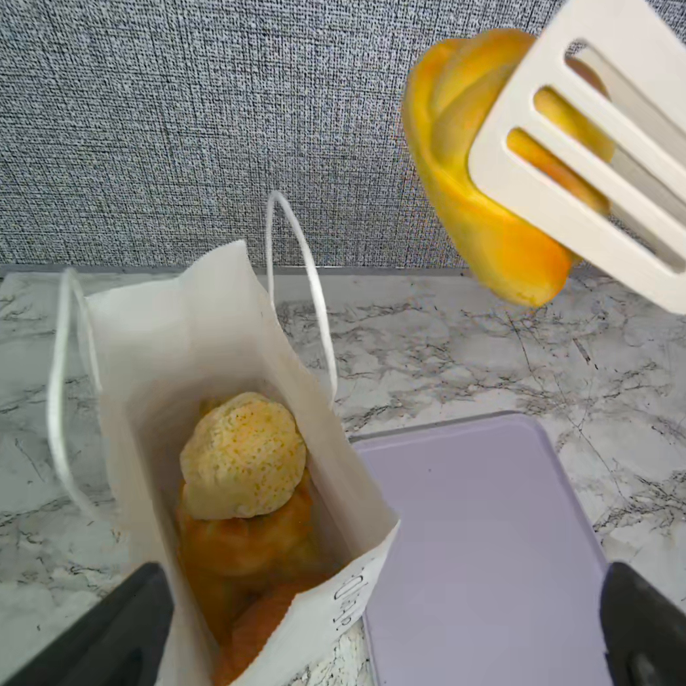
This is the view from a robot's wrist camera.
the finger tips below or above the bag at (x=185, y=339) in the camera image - below
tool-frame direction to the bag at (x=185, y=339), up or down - down
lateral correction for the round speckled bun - left
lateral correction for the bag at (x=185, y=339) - left
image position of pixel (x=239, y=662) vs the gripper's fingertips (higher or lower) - lower
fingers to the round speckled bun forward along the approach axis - 0.177 metres
